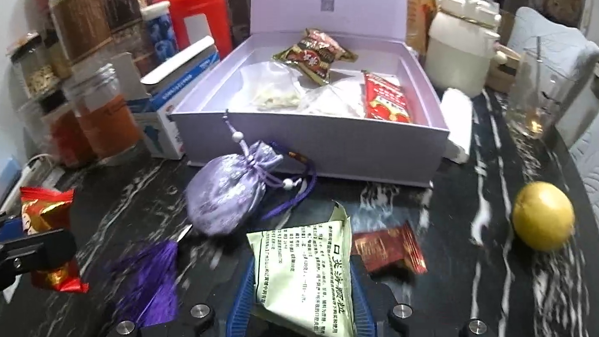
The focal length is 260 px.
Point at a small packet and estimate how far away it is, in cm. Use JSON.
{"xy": [385, 99], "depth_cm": 25.2}
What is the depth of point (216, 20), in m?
0.256
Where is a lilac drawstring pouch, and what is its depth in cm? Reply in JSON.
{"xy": [230, 186], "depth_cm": 16.7}
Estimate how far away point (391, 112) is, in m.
0.237
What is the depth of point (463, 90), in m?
0.284
